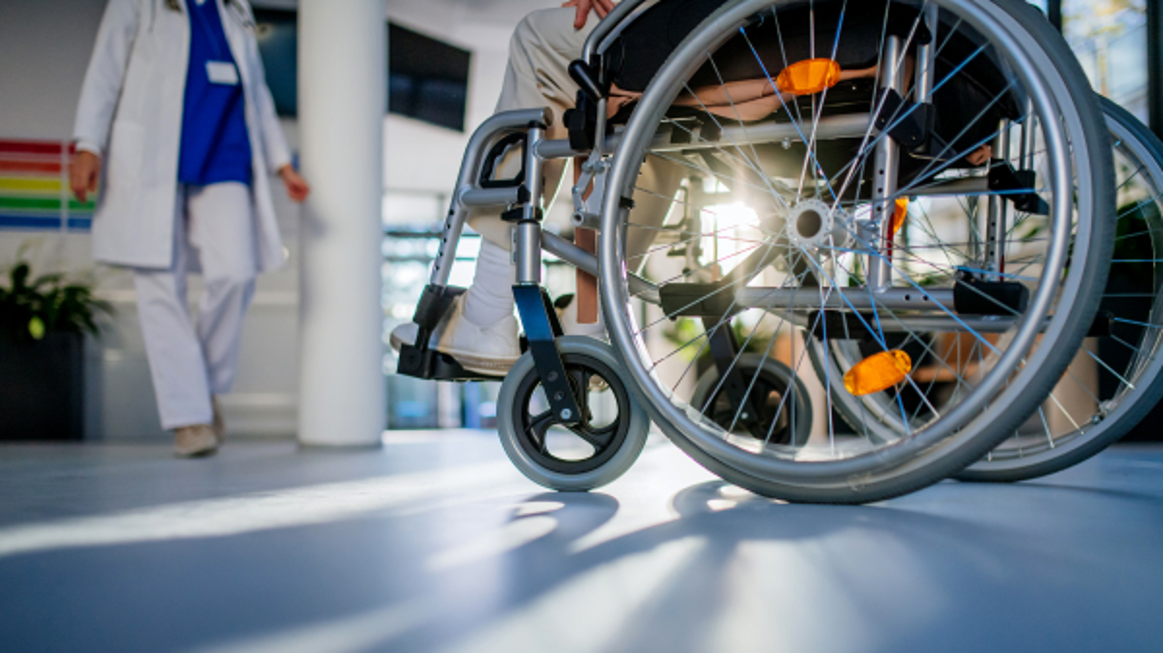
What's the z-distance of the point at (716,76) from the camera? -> About 1029 mm
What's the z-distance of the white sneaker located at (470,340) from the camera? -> About 1218 mm
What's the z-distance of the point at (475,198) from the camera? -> About 1165 mm
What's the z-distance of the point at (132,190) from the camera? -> About 1740 mm
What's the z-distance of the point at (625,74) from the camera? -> About 1057 mm
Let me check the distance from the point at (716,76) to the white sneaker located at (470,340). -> About 469 mm
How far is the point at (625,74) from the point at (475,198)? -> About 253 mm
